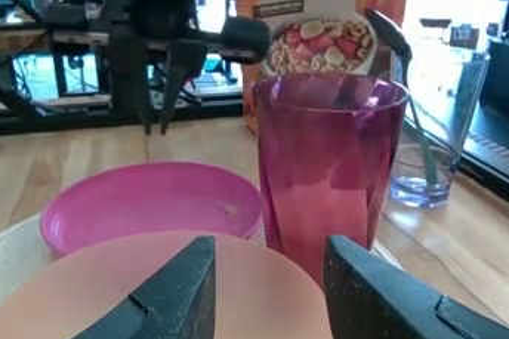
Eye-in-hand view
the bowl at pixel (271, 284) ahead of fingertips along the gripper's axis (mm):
144
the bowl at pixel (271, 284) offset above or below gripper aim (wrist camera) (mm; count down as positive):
+99
